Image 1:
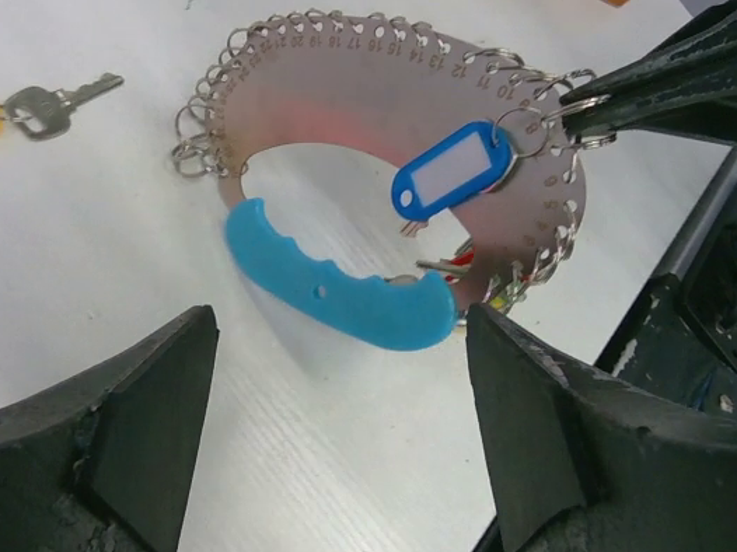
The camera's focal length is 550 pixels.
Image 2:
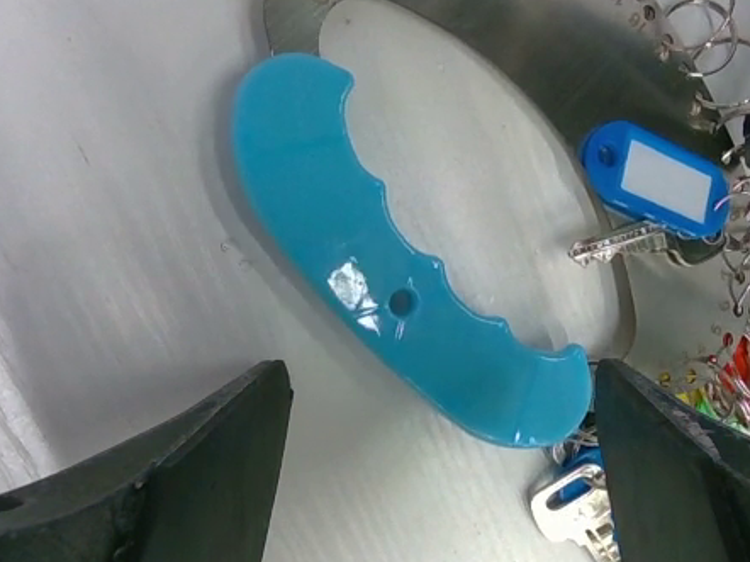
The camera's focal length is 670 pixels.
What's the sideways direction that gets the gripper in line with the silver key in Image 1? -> left
